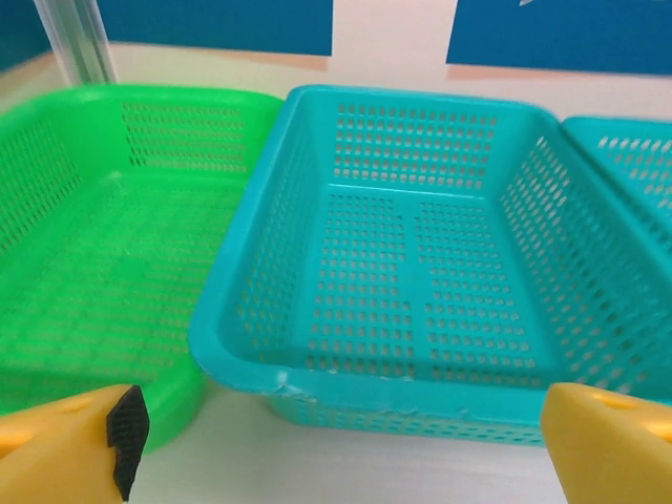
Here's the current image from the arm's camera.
Point (x=85, y=418) is at a depth of 7.5 centimeters.
From the viewpoint of this photo, point (x=300, y=420) is 24.5 centimeters away.
Comparing point (x=247, y=29) with point (x=332, y=426), the object at greater depth is point (x=247, y=29).
Going straight from point (x=251, y=87) to point (x=382, y=422) covers 39.2 centimeters.
